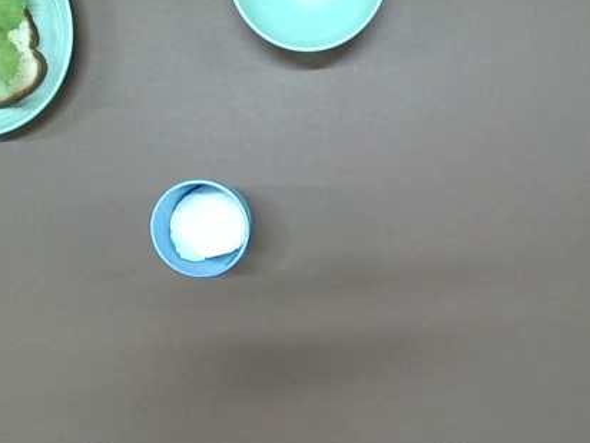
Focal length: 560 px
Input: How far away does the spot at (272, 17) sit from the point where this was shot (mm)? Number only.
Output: 510
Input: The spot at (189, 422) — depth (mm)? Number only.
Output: 575
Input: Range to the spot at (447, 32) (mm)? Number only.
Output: 523
